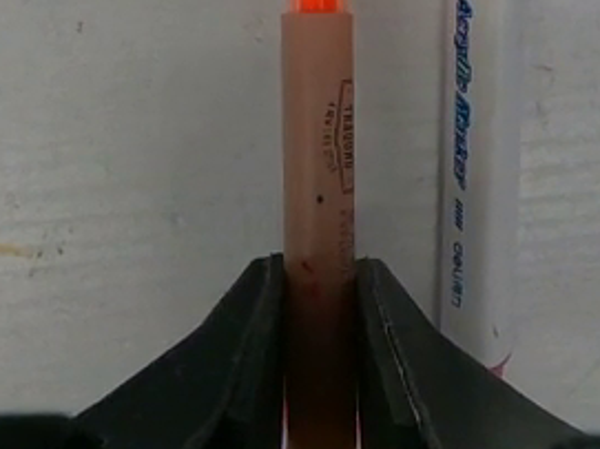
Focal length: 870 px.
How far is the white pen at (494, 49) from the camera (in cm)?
14.1
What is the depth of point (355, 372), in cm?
13.6
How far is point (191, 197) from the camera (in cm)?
15.7
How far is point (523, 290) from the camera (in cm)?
16.3
